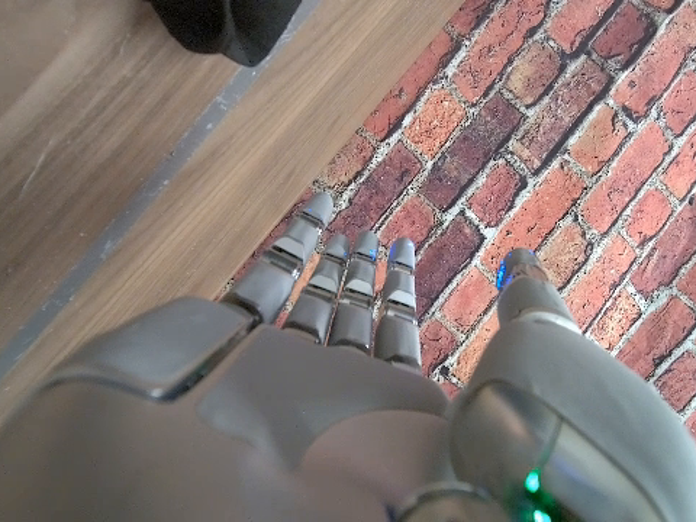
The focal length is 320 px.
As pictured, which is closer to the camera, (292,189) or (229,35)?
(229,35)

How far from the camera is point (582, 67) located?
1.509 ft

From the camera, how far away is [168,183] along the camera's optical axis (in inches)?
9.32

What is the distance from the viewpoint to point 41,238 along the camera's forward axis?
0.186m

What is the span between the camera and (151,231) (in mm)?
257

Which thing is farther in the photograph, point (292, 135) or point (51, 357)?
point (292, 135)

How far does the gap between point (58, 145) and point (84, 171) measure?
2.1cm

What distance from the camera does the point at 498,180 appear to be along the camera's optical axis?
0.473 m

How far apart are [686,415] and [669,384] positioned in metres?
0.051

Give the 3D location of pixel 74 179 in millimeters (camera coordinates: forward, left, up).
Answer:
(178, 135, 37)

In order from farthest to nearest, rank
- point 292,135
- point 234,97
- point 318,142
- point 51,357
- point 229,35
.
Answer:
point 318,142, point 292,135, point 51,357, point 234,97, point 229,35

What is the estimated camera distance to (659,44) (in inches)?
17.67

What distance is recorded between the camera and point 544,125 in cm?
46.5

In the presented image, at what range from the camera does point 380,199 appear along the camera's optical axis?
0.490 m

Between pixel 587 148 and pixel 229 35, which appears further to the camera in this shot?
pixel 587 148

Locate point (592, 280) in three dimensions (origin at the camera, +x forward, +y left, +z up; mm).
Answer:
(461, -381, -28)

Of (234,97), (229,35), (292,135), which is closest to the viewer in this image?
(229,35)

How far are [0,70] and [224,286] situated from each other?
366 mm

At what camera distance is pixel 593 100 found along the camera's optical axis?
17.98 inches

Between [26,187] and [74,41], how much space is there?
66mm

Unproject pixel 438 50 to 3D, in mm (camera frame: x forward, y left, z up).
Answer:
(480, -139, 292)

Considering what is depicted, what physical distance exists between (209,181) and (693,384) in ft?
2.357

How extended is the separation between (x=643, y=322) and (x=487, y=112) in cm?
39.5
